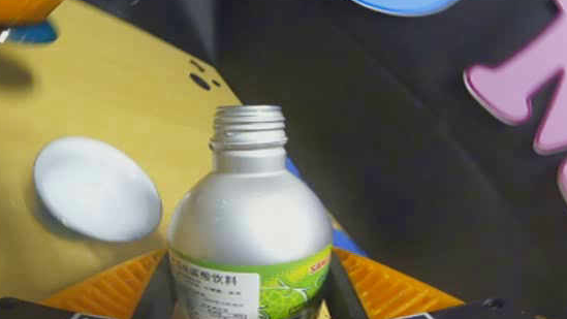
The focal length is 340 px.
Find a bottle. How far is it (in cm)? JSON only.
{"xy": [249, 219], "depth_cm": 11.1}
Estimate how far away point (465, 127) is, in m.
0.45
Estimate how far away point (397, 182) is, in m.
0.52
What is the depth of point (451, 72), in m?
0.47
